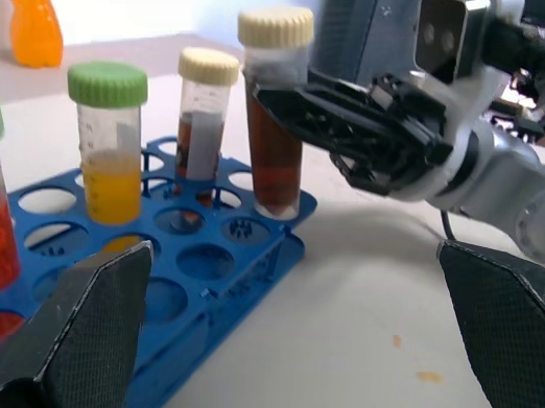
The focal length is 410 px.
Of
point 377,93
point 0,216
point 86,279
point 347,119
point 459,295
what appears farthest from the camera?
point 377,93

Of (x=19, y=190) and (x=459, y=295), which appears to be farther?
(x=19, y=190)

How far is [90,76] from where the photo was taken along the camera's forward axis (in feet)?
0.573

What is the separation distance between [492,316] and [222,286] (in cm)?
12.5

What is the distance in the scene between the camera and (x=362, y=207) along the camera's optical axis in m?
0.358

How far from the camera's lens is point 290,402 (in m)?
0.189

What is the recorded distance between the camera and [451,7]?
200 millimetres

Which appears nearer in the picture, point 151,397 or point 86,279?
point 86,279

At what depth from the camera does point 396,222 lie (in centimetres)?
34.5

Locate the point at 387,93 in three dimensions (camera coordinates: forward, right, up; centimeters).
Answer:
(23.5, 6.4, 6.2)

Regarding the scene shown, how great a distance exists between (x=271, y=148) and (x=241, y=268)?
66 millimetres

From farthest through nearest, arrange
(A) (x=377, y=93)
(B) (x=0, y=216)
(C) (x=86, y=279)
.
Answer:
(A) (x=377, y=93) → (B) (x=0, y=216) → (C) (x=86, y=279)

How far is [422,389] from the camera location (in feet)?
0.678

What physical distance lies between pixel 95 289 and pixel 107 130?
0.433 ft

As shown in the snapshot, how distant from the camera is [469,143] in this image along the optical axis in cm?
24.3

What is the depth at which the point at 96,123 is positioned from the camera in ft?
0.598

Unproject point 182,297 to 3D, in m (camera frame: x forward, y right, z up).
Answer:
(0.177, -0.039, -0.041)

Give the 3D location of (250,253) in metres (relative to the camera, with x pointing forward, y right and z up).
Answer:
(0.210, -0.011, -0.025)

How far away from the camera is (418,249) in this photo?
1.038 ft

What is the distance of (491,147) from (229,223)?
6.33 inches

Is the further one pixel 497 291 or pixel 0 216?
pixel 0 216

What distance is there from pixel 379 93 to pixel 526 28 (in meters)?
0.076

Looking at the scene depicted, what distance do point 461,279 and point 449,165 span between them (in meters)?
0.150
